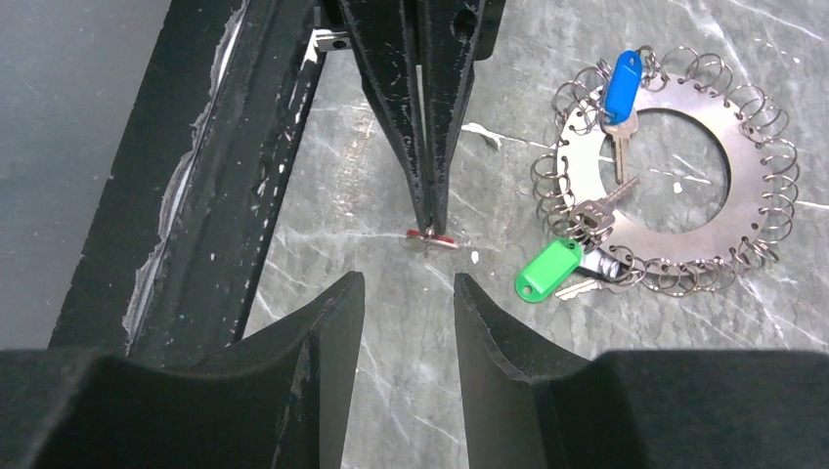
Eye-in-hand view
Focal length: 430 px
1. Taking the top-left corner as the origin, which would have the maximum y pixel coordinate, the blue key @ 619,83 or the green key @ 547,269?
The green key
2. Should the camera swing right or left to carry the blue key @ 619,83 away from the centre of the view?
Left
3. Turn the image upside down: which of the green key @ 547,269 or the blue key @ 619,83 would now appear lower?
The blue key
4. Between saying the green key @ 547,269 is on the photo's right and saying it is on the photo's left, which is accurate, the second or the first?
The first
